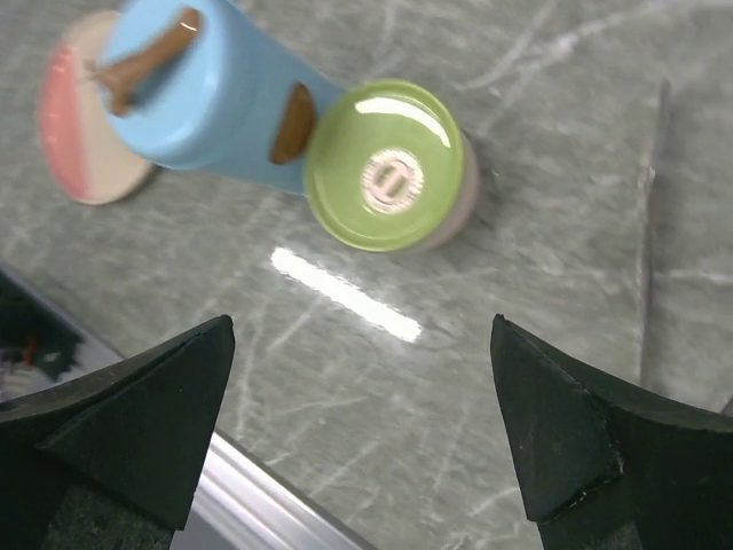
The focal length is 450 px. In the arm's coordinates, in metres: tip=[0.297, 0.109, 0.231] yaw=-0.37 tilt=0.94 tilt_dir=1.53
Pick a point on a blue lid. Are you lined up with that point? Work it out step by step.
Blue lid: at (179, 123)
Going straight down, the gripper lands at: (483, 295)
Offset right in the image ≈ -0.140 m
Offset up in the image ≈ 0.102 m
Image right, in the arm's axes = (cos(yaw), sin(yaw)) = (cos(-0.37), sin(-0.37)) = (0.932, -0.362)
Image up, in the arm's axes = (-sin(yaw), cos(yaw)) = (0.362, 0.932)
Move = offset right · image right + offset up · image up = -0.140 · (0.932, -0.362) + 0.102 · (0.362, 0.932) = (-0.094, 0.146) m
Goal = tip + move = (0.297, 0.109) + (-0.094, 0.146) = (0.203, 0.255) m
Length of the move = √((-0.094)² + 0.146²) = 0.174 m
Lined up (within 0.02 m)? 0.174 ≥ 0.02, so no
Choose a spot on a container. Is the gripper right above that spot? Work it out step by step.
Container: at (393, 182)
Going straight down, the gripper lands at: (483, 295)
Offset right in the image ≈ -0.047 m
Offset up in the image ≈ 0.078 m
Image right, in the arm's axes = (cos(yaw), sin(yaw)) = (cos(-0.37), sin(-0.37)) = (0.932, -0.362)
Image up, in the arm's axes = (-sin(yaw), cos(yaw)) = (0.362, 0.932)
Move = offset right · image right + offset up · image up = -0.047 · (0.932, -0.362) + 0.078 · (0.362, 0.932) = (-0.016, 0.090) m
Goal = tip + move = (0.297, 0.109) + (-0.016, 0.090) = (0.281, 0.199) m
Length of the move = √((-0.016)² + 0.090²) = 0.091 m
Lined up (within 0.02 m)? 0.091 ≥ 0.02, so no
